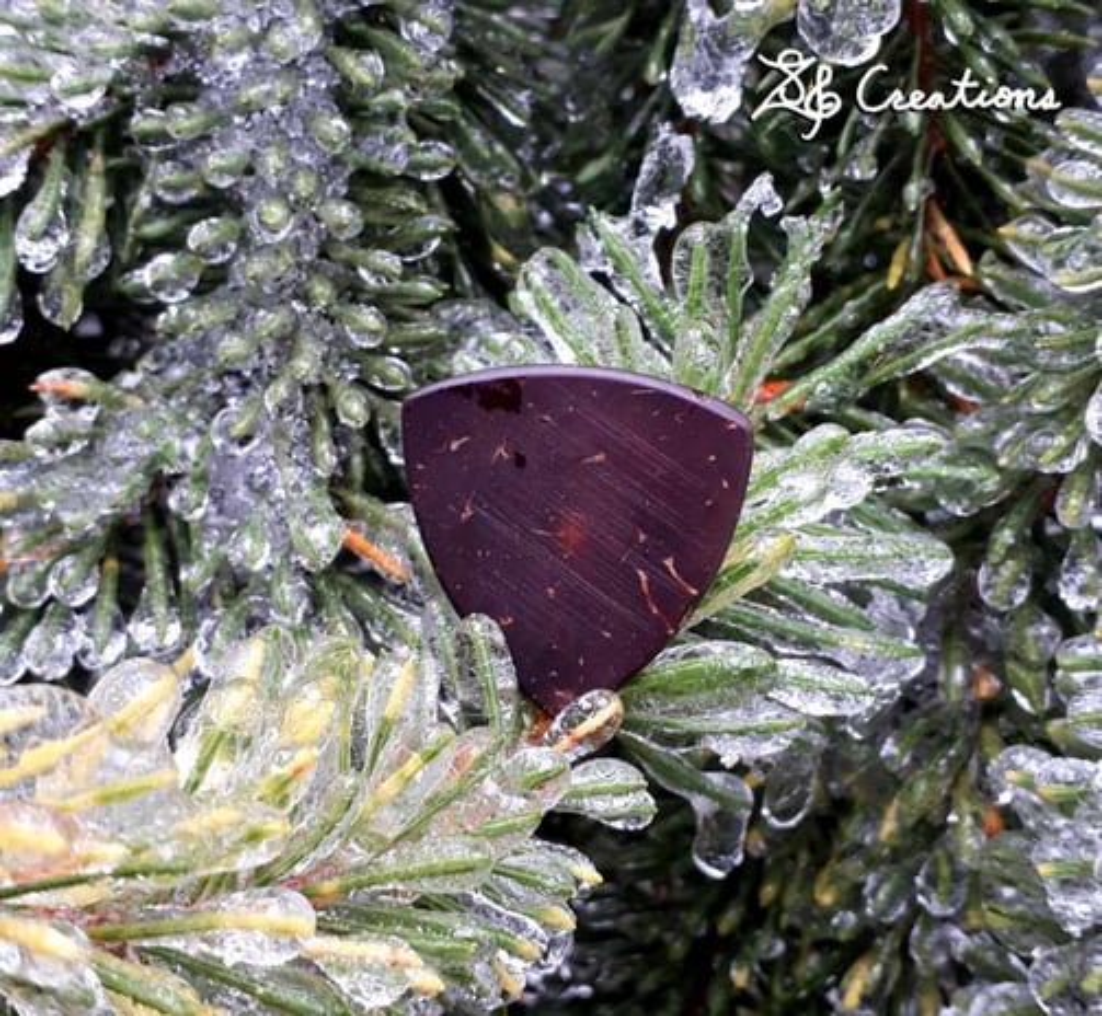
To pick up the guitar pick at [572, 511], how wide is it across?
3.0 cm
